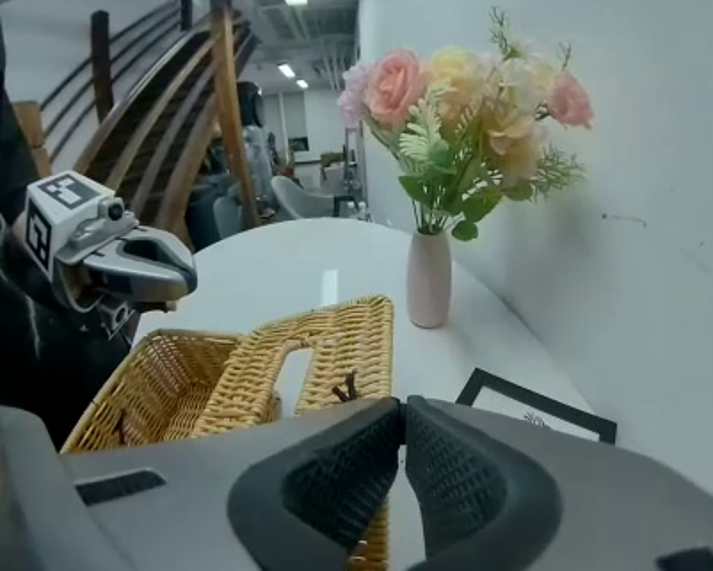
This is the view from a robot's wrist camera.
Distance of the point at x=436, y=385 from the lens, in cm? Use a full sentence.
The point at x=436, y=385 is at a depth of 28.0 centimeters.
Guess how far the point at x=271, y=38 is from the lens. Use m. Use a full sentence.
The z-distance from the camera to the point at x=271, y=38 is 3.193 meters.
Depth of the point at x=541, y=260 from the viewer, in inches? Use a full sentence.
The estimated depth of the point at x=541, y=260 from the camera is 11.0 inches.
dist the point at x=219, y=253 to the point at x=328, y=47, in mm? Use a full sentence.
The estimated distance from the point at x=328, y=47 to the point at x=219, y=253 is 4657 millimeters.
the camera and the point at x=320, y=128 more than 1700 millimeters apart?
Yes.
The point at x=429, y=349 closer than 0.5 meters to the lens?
Yes.
